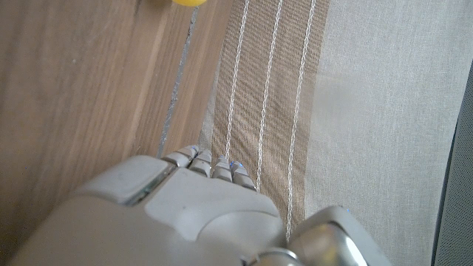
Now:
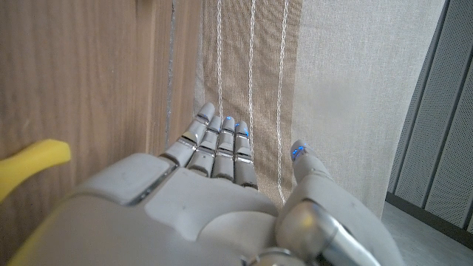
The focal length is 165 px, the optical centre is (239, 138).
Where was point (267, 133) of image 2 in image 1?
[276, 179]
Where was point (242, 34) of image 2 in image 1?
[258, 74]
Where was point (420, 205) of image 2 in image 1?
out of view
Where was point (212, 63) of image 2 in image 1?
[225, 98]
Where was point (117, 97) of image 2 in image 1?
[74, 97]
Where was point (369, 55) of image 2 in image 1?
[393, 109]
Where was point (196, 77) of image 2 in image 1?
[206, 109]
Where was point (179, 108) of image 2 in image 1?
[179, 137]
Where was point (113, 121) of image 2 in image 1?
[57, 130]
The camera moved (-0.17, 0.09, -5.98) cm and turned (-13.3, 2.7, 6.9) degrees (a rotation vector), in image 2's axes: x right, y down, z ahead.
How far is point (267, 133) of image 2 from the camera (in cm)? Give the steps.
In image 1: (276, 179)
Lens distortion: small
Corrected for the turn = (276, 179) rotated by (13.3, -2.7, -6.9) degrees = (269, 136)
Shift in y = 136 - 133 = 3 px, too small to triangulate
Estimated depth: about 58.6 cm
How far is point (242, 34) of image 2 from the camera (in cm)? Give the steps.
In image 1: (258, 74)
Lens distortion: small, but non-square pixels can throw off triangulation
Estimated depth: about 51.7 cm
